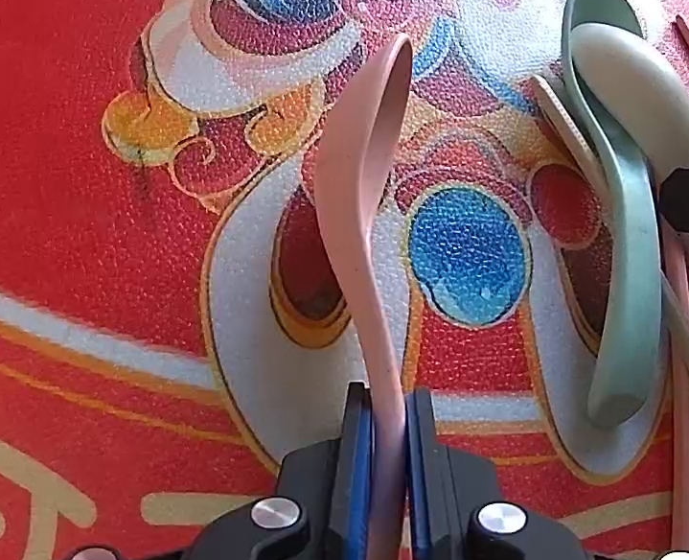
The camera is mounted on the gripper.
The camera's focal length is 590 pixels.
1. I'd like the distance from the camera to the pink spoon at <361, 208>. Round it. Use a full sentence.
Looking through the camera, the pink spoon at <361, 208> is about 0.12 m away.
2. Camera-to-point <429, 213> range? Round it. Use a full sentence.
Measured from the camera, point <429, 213> is 0.15 m away.
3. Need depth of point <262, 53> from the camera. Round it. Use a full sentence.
The estimated depth of point <262, 53> from the camera is 0.16 m.
